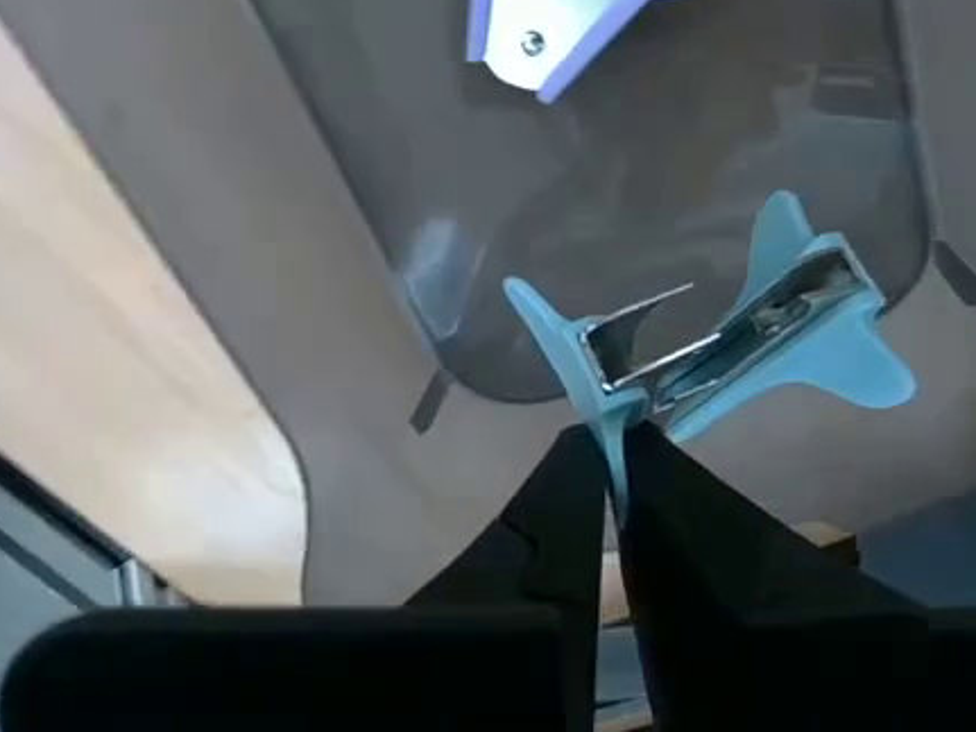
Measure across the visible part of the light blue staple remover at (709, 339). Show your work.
Physical size ≈ 4.7 cm
Edges: (570, 399), (867, 272)
Size in pixels = √((867 - 570)² + (399 - 272)²) = 323 px
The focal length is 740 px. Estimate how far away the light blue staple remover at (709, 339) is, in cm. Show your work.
Distance = focal length × physical size / size in pixels = 740 × 4.7 / 323 = 10.8 cm
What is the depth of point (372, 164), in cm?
17.2
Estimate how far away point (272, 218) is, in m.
0.185
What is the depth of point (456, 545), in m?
0.235
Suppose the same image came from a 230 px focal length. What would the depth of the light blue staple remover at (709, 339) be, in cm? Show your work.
Distance = focal length × physical size / size in pixels = 230 × 4.7 / 323 = 3.3 cm
